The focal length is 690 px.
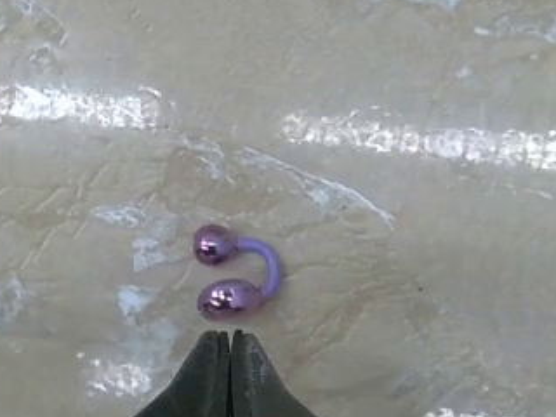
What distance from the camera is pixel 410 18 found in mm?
208

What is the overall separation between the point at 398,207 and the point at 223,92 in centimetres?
6.4

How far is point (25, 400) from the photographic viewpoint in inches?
8.50

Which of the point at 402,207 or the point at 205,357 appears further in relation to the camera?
the point at 402,207

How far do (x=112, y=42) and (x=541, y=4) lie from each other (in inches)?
5.04

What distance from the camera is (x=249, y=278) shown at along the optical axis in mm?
210

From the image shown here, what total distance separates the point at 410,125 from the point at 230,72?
0.186 feet

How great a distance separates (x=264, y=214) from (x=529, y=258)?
78 millimetres

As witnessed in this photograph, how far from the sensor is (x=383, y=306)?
0.20 metres

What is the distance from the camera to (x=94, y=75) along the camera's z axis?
0.713 ft

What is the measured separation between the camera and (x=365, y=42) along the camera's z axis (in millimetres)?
209

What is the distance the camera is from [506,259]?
0.20 m

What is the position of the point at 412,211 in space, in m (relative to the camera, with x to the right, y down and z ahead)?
(0.039, 0.001, 0.205)

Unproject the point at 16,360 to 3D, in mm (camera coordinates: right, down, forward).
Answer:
(-86, 50, 217)

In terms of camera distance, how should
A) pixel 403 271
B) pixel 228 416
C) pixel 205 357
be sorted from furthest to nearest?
pixel 403 271, pixel 205 357, pixel 228 416

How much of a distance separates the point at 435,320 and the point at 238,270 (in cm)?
6.1

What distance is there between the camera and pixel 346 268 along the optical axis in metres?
0.21

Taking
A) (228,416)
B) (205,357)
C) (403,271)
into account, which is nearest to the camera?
(228,416)

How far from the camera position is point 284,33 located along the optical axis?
211mm

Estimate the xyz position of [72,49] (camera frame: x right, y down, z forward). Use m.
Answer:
(-0.066, -0.050, 0.219)

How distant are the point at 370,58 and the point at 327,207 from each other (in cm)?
4.6

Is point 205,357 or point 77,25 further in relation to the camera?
point 77,25

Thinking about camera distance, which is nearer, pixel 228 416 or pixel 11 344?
pixel 228 416
